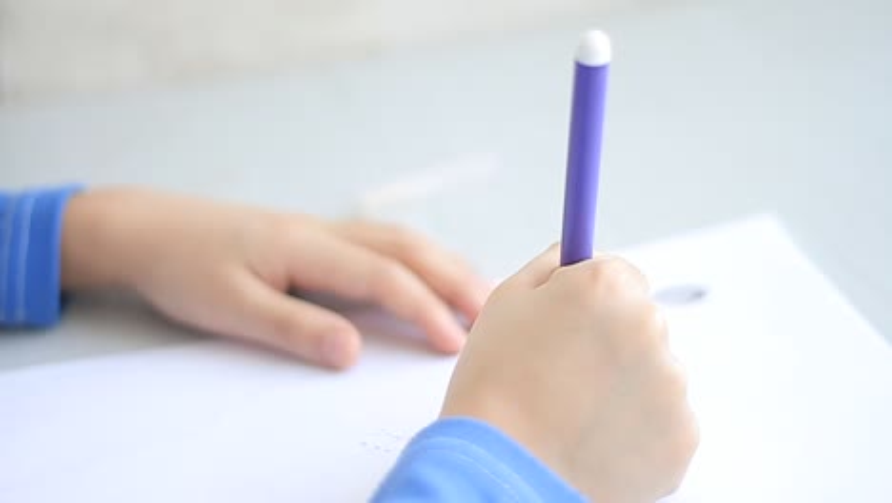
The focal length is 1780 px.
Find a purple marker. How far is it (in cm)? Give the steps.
Position in the image: (584, 147)
Opposite edges: (574, 261), (595, 31)
Apparent size = √((595 − 574)² + (261 − 31)²) = 231 px
Real size ≈ 7.0 cm
Distance from the camera = focal length × real size / apparent size = 1780 × 7.0 / 231 = 53.9 cm
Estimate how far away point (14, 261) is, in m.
0.692
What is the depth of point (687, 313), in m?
0.661
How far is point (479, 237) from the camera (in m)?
0.721
